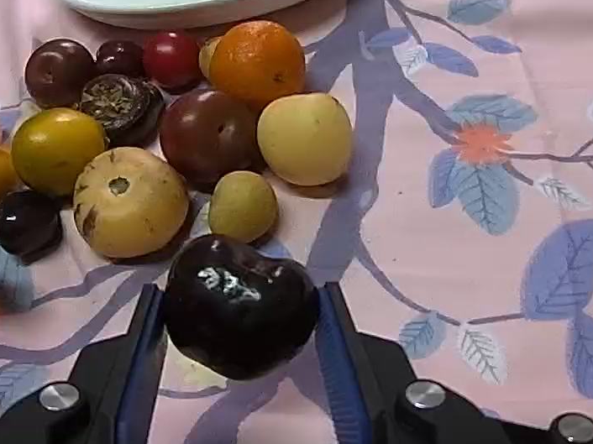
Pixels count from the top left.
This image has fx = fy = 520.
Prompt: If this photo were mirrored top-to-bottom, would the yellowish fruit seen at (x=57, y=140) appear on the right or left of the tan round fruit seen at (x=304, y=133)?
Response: Left

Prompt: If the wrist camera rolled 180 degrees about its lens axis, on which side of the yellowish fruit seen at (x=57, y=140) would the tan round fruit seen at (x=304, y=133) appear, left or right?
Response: Left

